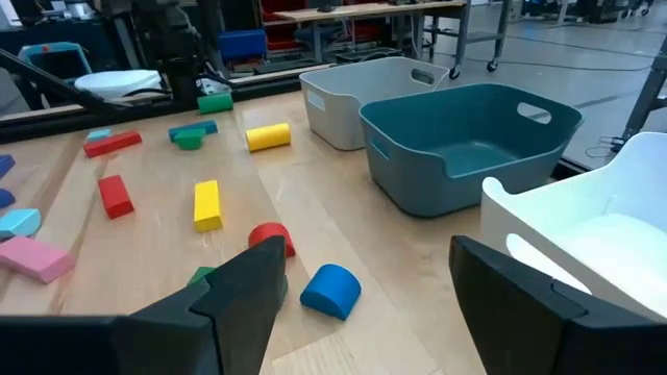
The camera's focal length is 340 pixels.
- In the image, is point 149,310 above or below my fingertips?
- In the image, point 149,310 is below the fingertips.
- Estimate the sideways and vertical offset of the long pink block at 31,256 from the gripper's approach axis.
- In the gripper's frame, pointing the fingers straight at the long pink block at 31,256 calls for a shift of 276 mm to the left and 102 mm down.
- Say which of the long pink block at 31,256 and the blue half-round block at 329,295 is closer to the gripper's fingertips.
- Closest is the blue half-round block.
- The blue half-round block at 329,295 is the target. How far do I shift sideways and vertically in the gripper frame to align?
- Go 14 mm to the left and 96 mm down.
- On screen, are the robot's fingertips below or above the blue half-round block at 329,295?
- The robot's fingertips appear above the blue half-round block at 329,295 in the frame.
